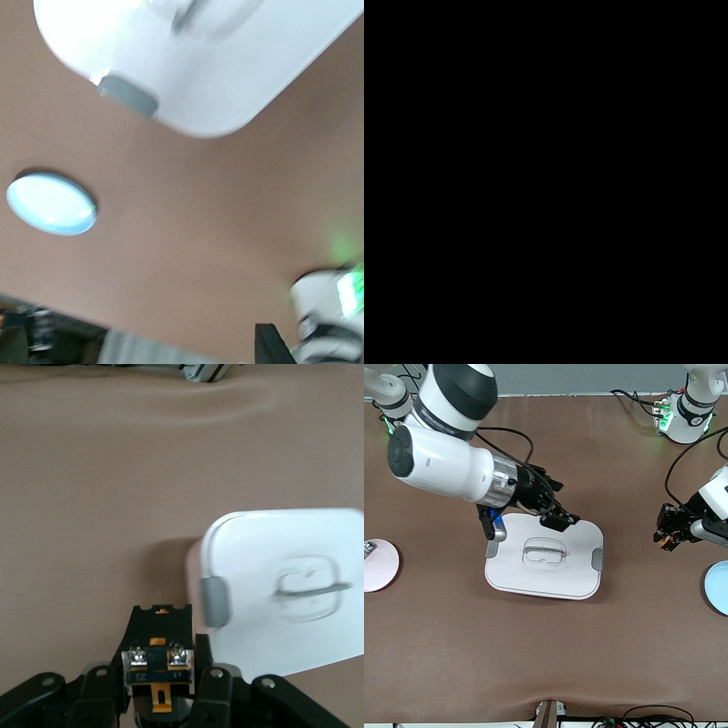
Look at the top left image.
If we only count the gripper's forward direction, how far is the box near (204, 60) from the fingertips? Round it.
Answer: Around 22 centimetres forward.
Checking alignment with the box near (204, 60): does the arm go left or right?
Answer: Looks like right.
